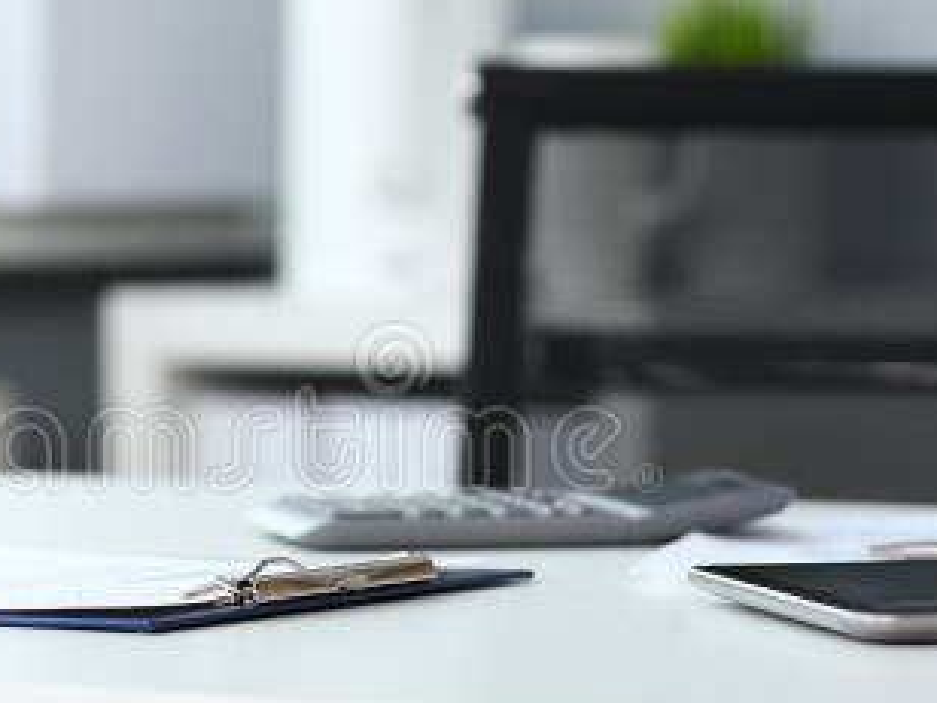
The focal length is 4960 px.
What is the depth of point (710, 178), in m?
2.105
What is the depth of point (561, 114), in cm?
209.7
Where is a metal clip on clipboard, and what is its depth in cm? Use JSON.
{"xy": [327, 579], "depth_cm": 142.0}
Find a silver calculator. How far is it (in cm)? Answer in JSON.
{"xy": [524, 512], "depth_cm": 159.7}
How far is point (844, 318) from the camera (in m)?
2.158
